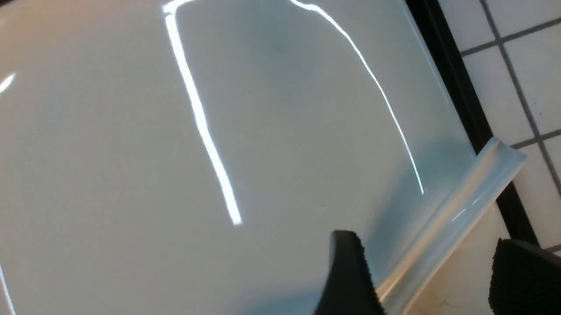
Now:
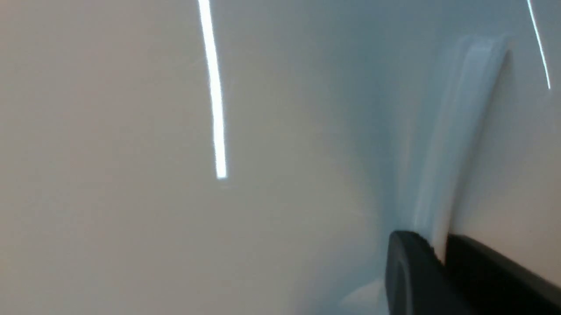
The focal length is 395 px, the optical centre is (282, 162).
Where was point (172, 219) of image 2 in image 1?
[163, 264]
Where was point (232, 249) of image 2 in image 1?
[213, 277]
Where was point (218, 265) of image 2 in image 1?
[205, 292]
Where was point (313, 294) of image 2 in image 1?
[281, 299]
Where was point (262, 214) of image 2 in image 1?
[229, 246]
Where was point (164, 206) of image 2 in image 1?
[156, 255]
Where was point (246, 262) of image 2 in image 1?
[225, 285]
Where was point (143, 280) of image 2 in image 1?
out of view
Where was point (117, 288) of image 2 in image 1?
out of view
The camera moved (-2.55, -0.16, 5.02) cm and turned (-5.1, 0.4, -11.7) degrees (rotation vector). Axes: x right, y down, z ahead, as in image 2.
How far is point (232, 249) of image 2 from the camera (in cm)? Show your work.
Match in image 1: (213, 277)
Lens distortion: small
With the camera's turn undone = (213, 277) rotated by (5.1, -0.4, 11.7) degrees = (194, 224)
Disparity in x = 194 − 232 = -38 px
Pixels from centre = 194 − 282 = -88 px
Depth = (focal length × move right − pixels from centre × move ahead) / disparity = (395 × (-2.55) − (-88) × 5.02) / (-38) = (-1007.25 − (-441.76)) / (-38) = -565.49 / (-38) = 14.9 cm
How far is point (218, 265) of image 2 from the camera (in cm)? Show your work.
Match in image 1: (205, 292)
Lens distortion: small
With the camera's turn undone = (205, 292) rotated by (5.1, -0.4, 11.7) degrees = (183, 236)
Disparity in x = 183 − 218 = -35 px
Pixels from centre = 183 − 282 = -99 px
Depth = (focal length × move right − pixels from centre × move ahead) / disparity = (395 × (-2.55) − (-99) × 5.02) / (-35) = (-1007.25 − (-496.98)) / (-35) = -510.27 / (-35) = 14.6 cm
